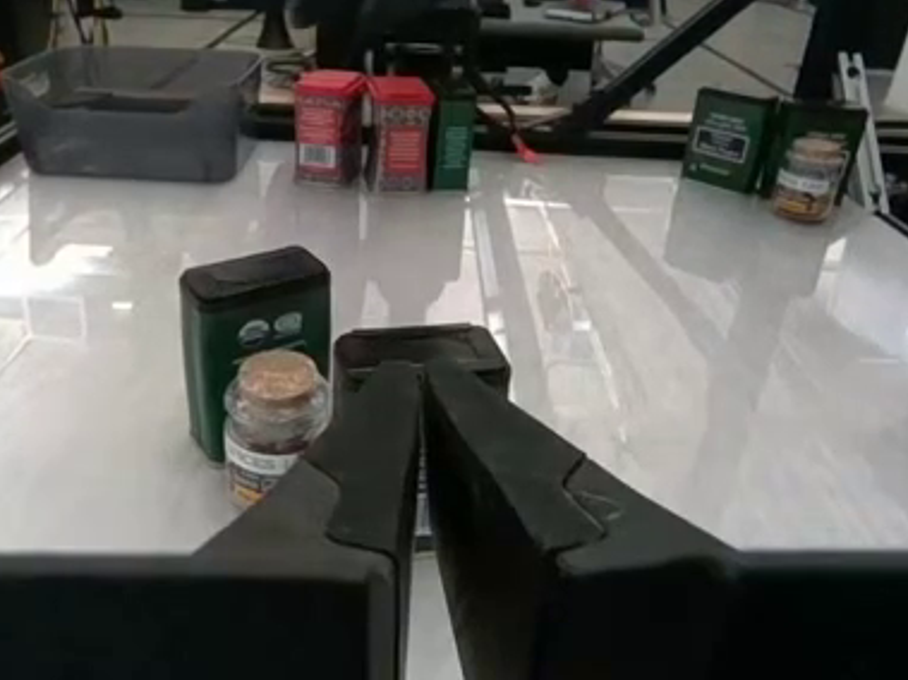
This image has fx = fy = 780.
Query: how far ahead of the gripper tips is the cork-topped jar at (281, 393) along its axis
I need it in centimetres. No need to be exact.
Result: 15
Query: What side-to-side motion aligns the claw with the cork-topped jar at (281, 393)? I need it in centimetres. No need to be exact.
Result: left by 4
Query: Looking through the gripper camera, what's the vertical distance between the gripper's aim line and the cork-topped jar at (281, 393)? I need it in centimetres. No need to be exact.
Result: down by 9
